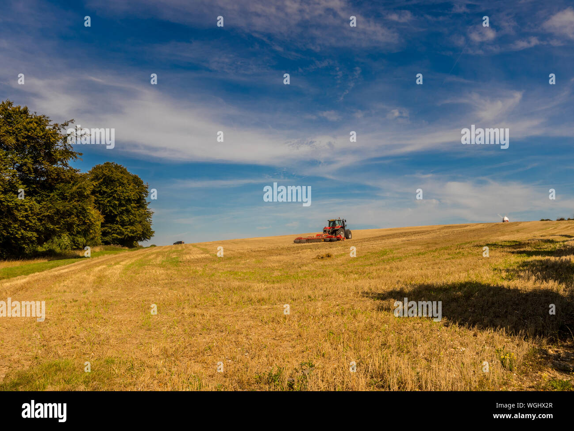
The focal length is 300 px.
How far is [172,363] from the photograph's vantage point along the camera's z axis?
7446mm

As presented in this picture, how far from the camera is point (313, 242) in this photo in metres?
54.4

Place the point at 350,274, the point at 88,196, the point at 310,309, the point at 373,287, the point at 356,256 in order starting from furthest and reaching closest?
the point at 88,196
the point at 356,256
the point at 350,274
the point at 373,287
the point at 310,309

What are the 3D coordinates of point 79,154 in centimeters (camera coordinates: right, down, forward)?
(-2620, -769, 3775)

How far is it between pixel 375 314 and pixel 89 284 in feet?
60.6

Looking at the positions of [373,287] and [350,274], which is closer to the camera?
[373,287]

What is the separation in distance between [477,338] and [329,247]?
108ft

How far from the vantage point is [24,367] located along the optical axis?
25.0ft

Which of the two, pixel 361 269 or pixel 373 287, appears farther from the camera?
pixel 361 269

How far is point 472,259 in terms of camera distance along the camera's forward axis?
827 inches

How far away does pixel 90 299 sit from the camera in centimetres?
1537

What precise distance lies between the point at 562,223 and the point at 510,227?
1009cm

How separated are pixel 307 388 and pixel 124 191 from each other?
204 feet

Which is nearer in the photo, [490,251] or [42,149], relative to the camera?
[490,251]

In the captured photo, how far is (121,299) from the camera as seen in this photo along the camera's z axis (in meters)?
15.4

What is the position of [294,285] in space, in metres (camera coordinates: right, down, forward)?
(0.46, 4.02, 17.03)

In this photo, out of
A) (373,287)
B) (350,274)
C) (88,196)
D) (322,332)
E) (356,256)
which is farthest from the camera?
(88,196)

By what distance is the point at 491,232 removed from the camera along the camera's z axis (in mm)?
46841

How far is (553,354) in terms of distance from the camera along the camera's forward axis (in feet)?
23.3

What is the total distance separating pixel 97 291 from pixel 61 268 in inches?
563

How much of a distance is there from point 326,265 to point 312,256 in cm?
663

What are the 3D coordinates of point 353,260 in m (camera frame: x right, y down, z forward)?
(6.35, 4.29, 28.52)
